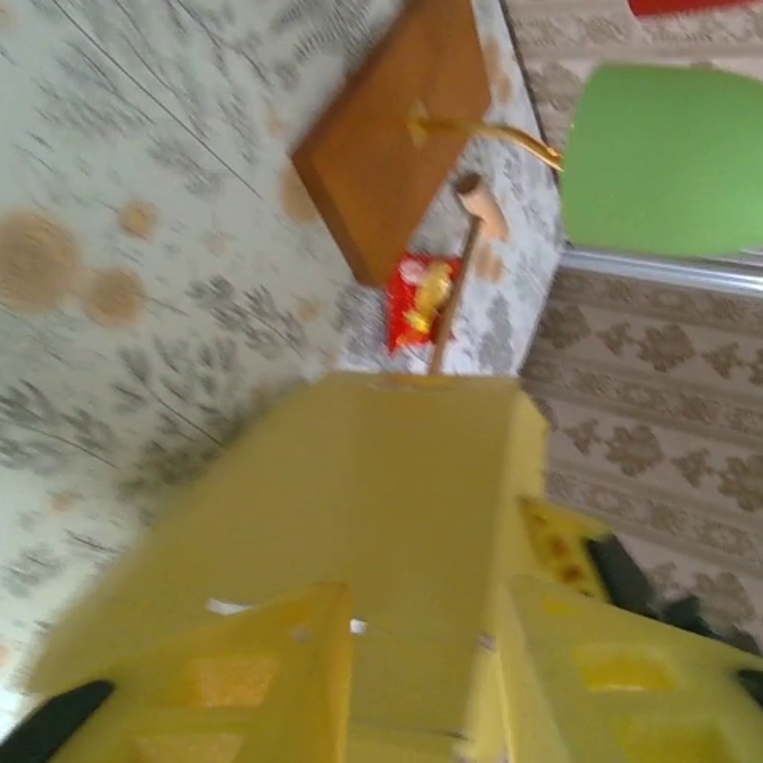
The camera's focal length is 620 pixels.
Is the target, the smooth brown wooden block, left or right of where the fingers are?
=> left
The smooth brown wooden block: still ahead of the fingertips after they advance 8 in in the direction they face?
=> yep
